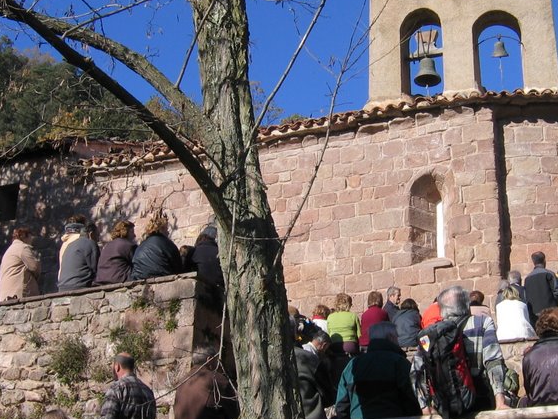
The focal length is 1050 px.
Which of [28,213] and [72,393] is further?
[28,213]

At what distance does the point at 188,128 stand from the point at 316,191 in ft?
32.3

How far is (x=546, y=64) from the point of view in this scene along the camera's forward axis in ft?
51.5

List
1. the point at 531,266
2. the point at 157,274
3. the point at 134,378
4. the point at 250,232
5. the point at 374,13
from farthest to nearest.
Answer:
the point at 374,13 > the point at 531,266 > the point at 157,274 > the point at 134,378 > the point at 250,232

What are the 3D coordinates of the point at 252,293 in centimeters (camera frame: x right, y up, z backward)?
(-14, -46, -586)

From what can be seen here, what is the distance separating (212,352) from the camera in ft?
32.7

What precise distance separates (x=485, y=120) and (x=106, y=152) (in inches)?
283

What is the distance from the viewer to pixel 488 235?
46.9ft

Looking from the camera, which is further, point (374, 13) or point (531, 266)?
point (374, 13)

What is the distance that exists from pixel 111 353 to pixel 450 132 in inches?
250

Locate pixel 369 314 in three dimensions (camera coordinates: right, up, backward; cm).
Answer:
(94, -109, -1097)

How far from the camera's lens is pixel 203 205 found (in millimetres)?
16463

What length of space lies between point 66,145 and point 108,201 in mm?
1423

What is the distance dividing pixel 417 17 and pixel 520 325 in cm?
758

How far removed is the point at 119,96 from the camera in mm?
5712

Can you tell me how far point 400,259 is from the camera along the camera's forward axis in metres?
14.8

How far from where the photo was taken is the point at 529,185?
47.8 ft

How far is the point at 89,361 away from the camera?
1106 cm

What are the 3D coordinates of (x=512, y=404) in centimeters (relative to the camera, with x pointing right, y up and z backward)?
(207, -173, -930)

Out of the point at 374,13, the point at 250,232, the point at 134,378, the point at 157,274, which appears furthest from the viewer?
the point at 374,13

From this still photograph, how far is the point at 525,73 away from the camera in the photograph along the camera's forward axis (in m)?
15.7

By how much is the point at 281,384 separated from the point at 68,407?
5736 millimetres

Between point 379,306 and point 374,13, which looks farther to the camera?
point 374,13
